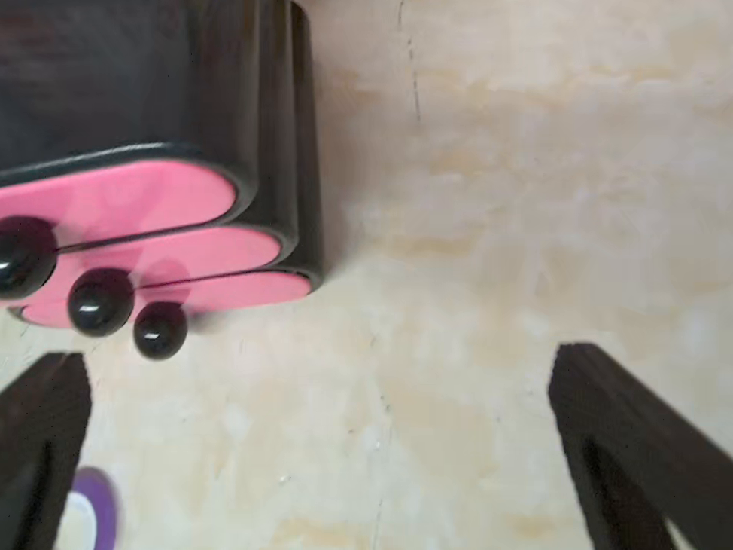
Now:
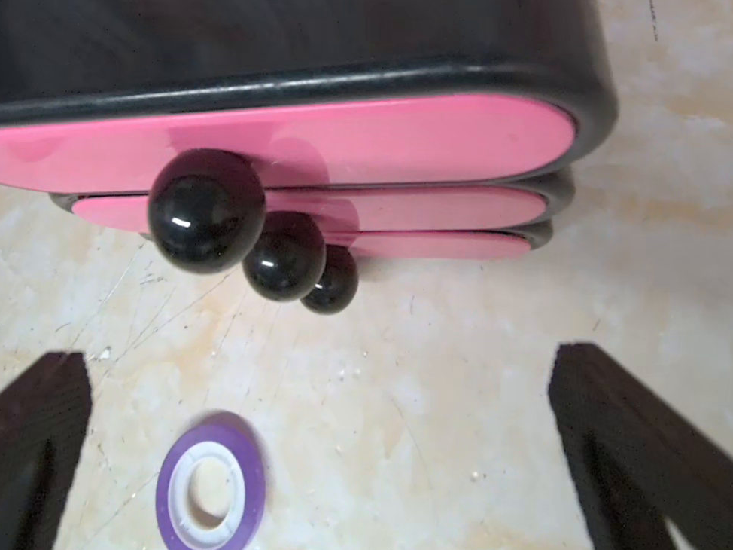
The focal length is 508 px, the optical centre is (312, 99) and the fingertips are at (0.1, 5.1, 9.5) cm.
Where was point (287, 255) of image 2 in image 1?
[101, 299]
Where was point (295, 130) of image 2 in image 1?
[62, 196]
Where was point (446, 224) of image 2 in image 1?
[223, 268]
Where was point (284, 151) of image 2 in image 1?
[61, 212]
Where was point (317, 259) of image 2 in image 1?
[127, 303]
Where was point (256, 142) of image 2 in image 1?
[43, 207]
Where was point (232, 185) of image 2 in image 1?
[29, 237]
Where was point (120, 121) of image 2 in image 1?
out of view
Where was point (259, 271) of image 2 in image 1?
[79, 314]
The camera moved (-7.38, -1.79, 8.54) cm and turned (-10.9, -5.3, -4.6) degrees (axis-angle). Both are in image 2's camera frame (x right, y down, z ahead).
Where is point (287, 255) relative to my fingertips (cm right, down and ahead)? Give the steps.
Same point in image 1: (101, 299)
Lens distortion: small
Corrected for the turn = (101, 299) rotated by (10.9, 5.3, 4.6) degrees = (153, 175)
Disparity in x = 153 − 287 = -134 px
Pixels from centre = 153 − 312 = -159 px
Depth = (focal length × move right − pixels from centre × move ahead) ÷ disparity = (508 × (-7.38) − (-159) × 8.54) ÷ (-134) = (-3749.04 − (-1357.86)) ÷ (-134) = -2391.18 ÷ (-134) = 17.8 cm
Right of the camera ≈ -0.9 cm
Down from the camera ≈ 5.1 cm
Offset = (right, down, depth) − fingertips = (-0.9, 5.1, 17.8) − (0.1, 5.1, 9.5) = (-1.0, 0.0, 8.3) cm
Between the fingers? no
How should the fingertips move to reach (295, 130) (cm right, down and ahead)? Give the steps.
Same point in image 1: (62, 196)
Lens distortion: small
Corrected for the turn = (62, 196) rotated by (10.9, 5.3, 4.6) degrees = (118, 79)
Disparity in x = 118 − 295 = -177 px
Pixels from centre = 118 − 312 = -194 px
Depth = (focal length × move right − pixels from centre × move ahead) ÷ disparity = (508 × (-7.38) − (-194) × 8.54) ÷ (-177) = (-3749.04 − (-1656.76)) ÷ (-177) = -2092.28 ÷ (-177) = 11.8 cm
Right of the camera = (x − centre x) × depth ÷ focal length = (295 − 312) × 11.8 ÷ 508 = -0.4 cm
Down from the camera = (y − centre y) × depth ÷ focal length = (130 − 99) × 11.8 ÷ 508 = 0.7 cm
Offset = (right, down, depth) − fingertips = (-0.4, 0.7, 11.8) − (0.1, 5.1, 9.5) = (-0.5, -4.4, 2.3) cm
Between the fingers? no
